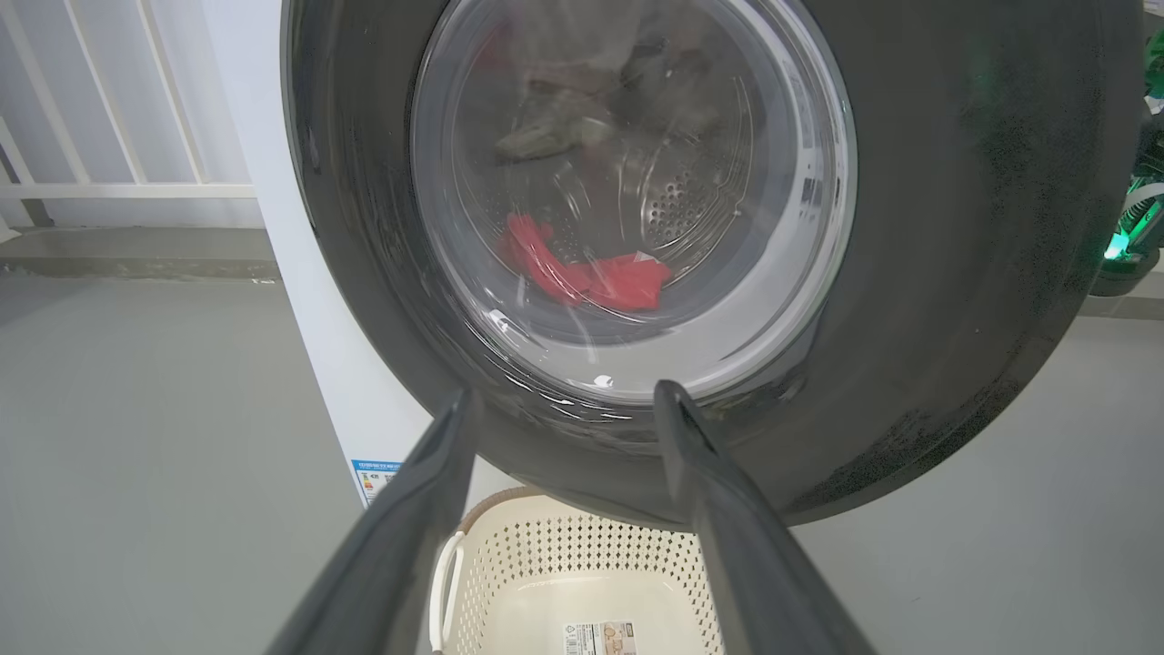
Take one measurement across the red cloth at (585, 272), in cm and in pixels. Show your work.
Actual size ≈ 17.2 cm
Opposite edges: (501, 244), (658, 297)
Size in pixels = sqrt((658 - 501)^2 + (297 - 244)^2) = 166 px
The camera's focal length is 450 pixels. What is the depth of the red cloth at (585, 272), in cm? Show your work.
Distance = focal length * actual size / size in pixels = 450 * 17.2 / 166 = 46.6 cm
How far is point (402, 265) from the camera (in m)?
0.379
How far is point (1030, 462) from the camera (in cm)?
71.9
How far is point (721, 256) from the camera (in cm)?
43.2
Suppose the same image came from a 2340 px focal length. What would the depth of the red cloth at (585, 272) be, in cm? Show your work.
Distance = focal length * actual size / size in pixels = 2340 * 17.2 / 166 = 242.5 cm
